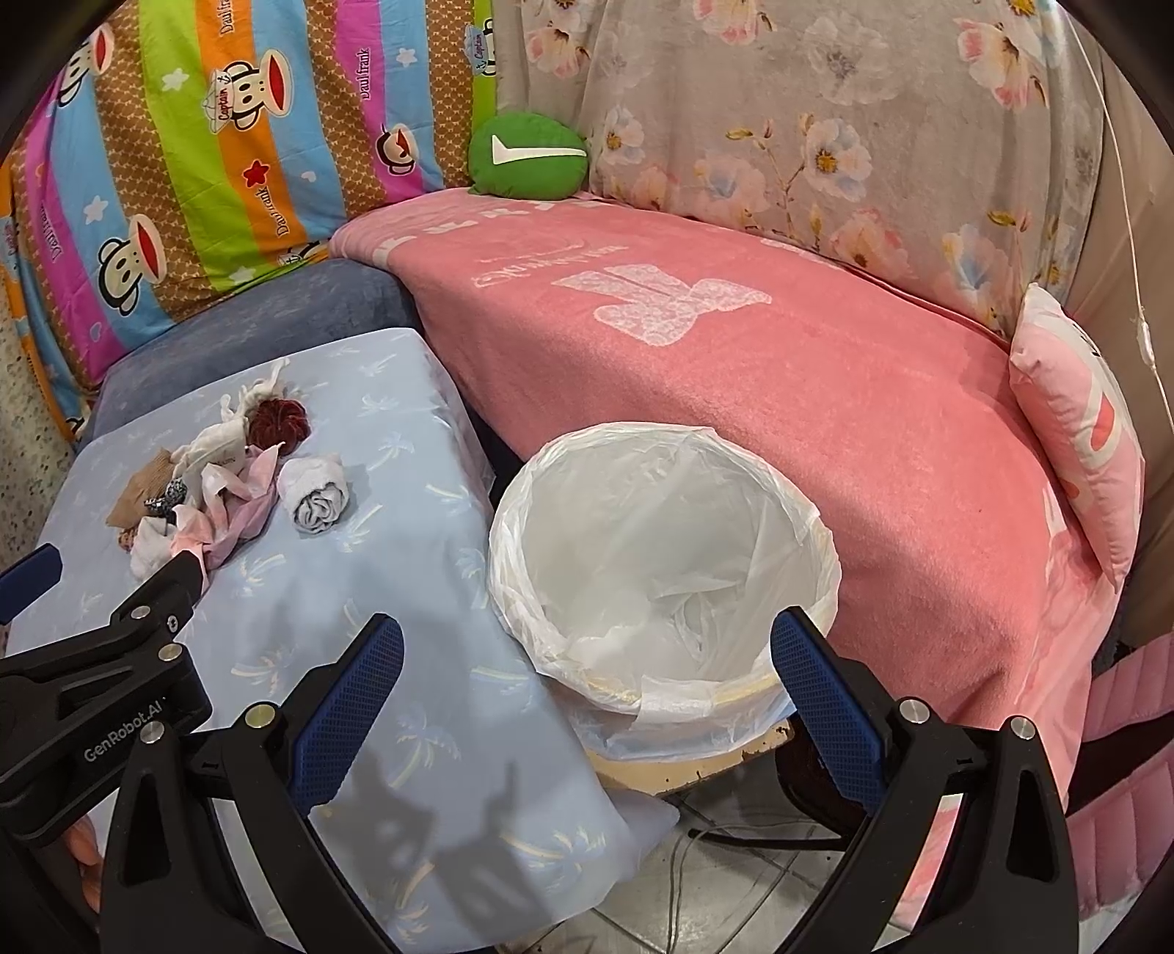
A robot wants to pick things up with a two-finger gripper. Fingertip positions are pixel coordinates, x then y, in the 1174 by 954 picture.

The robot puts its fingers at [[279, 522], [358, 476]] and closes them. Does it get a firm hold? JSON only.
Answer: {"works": true}

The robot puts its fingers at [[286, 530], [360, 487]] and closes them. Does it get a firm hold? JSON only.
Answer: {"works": true}

